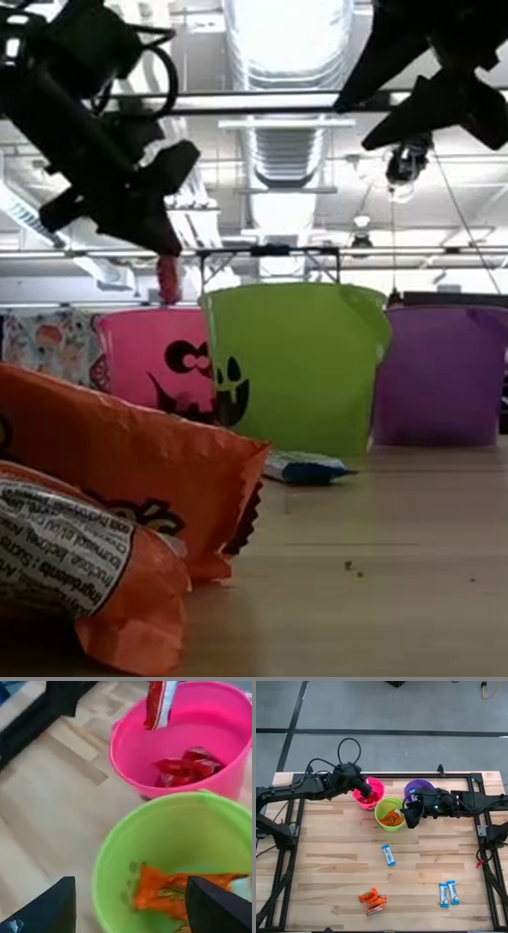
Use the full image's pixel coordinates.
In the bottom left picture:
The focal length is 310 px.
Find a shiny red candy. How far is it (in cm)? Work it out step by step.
Pixel: (162, 698)
Endpoints: (146, 698), (172, 702)
Size in the image = sqrt((172 - 146)**2 + (702 - 698)**2) = 26 px
Actual size ~ 2.4 cm
Depth = focal length * actual size / size in the image = 310 * 2.4 / 26 = 28.6 cm
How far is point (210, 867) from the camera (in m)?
0.334
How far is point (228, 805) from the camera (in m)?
0.252
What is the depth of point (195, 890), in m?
0.099
